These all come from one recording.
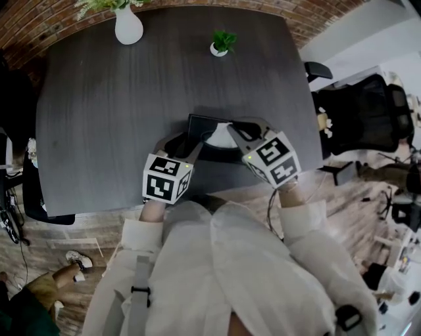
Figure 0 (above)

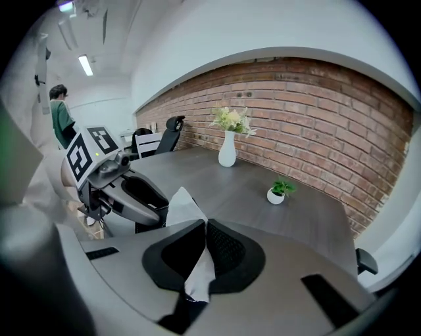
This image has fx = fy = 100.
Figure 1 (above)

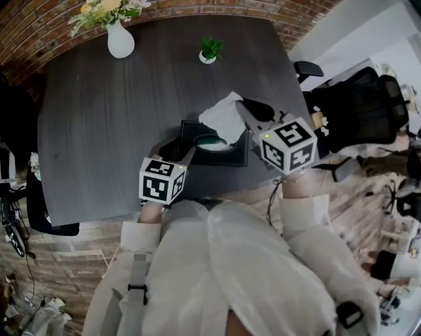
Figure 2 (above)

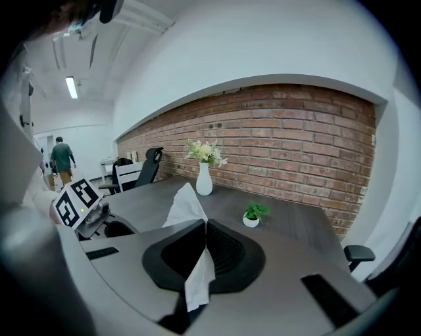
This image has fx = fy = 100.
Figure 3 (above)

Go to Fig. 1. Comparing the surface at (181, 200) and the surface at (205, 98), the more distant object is the surface at (205, 98).
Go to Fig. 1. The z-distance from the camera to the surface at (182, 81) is 807 mm.
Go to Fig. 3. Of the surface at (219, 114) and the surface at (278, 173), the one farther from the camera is the surface at (219, 114).
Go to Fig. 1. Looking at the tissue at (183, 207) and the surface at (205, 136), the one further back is the surface at (205, 136).
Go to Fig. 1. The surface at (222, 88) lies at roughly 624 mm from the camera.
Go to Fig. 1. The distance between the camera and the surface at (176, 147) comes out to 1369 mm.
